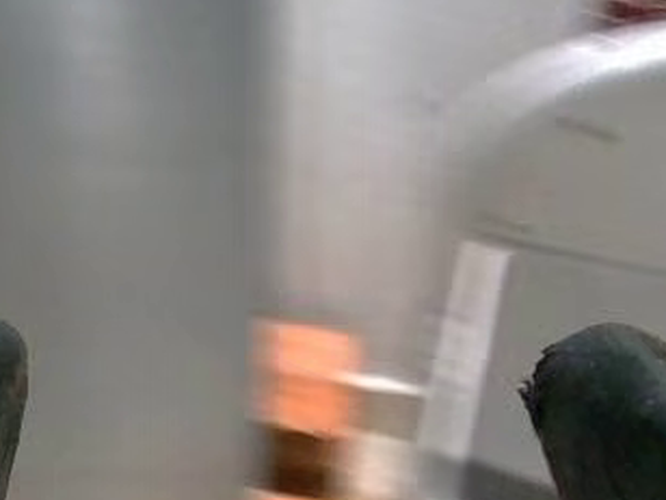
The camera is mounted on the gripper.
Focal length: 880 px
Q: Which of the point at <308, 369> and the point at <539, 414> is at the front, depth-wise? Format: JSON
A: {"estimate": "point at <539, 414>"}
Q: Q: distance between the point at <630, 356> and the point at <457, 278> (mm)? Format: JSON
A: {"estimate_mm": 460}
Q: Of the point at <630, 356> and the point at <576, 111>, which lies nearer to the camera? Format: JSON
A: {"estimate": "point at <630, 356>"}
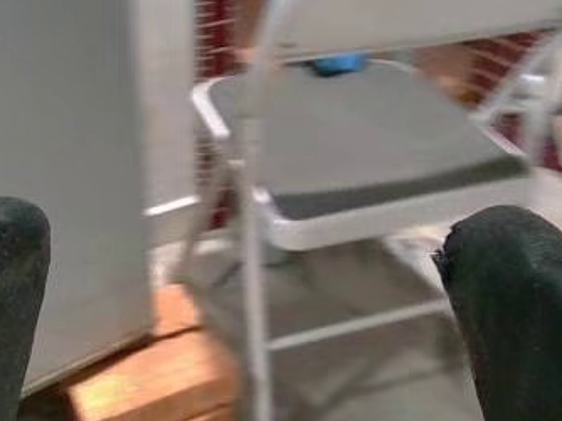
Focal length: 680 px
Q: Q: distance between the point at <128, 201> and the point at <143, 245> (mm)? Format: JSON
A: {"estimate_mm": 70}
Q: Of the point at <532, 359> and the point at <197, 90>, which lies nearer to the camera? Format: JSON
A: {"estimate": "point at <532, 359>"}
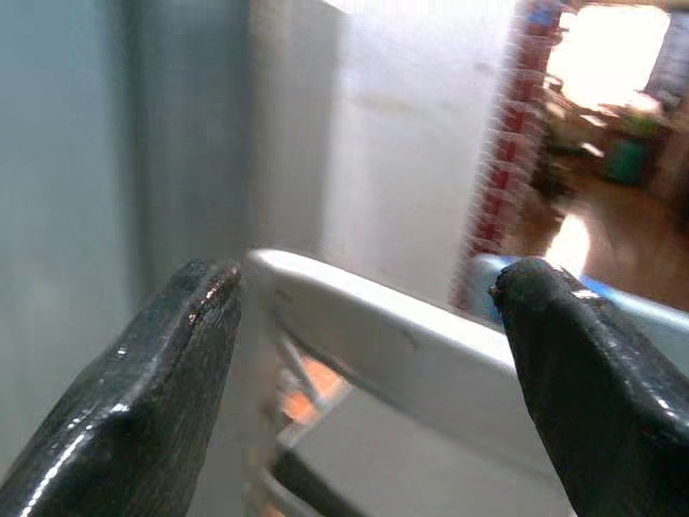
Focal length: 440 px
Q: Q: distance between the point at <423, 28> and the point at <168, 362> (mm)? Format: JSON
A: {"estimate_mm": 827}
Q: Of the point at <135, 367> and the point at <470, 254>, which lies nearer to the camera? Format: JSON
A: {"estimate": "point at <135, 367>"}
